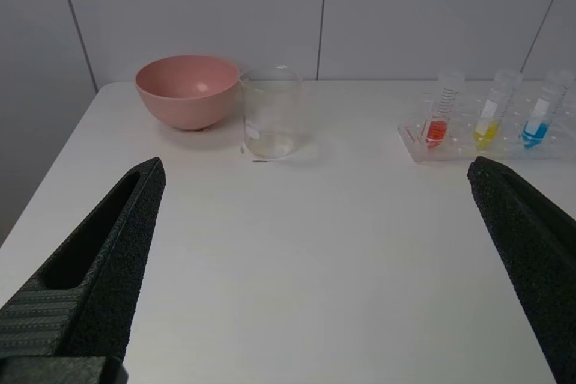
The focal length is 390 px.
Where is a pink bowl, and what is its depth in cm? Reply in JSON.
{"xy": [184, 83], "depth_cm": 60.9}
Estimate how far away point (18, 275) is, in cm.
37.8
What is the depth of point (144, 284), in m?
0.374
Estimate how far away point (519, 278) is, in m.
0.094
